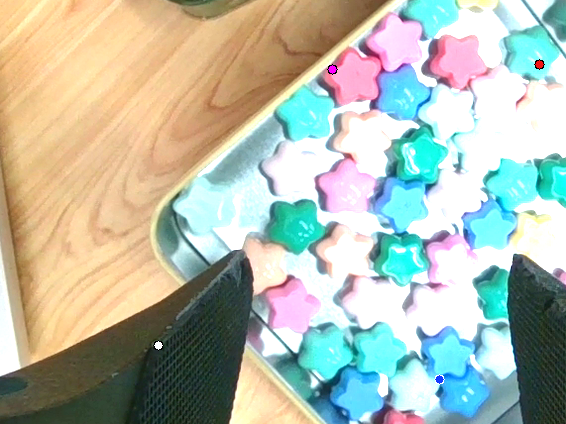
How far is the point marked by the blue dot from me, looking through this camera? approx. 28.9 cm
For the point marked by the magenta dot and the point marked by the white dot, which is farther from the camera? the point marked by the magenta dot
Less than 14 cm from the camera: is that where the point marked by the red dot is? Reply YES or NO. NO
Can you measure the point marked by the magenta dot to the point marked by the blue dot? approx. 14.6 cm
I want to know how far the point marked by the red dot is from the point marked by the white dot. approx. 22.7 cm
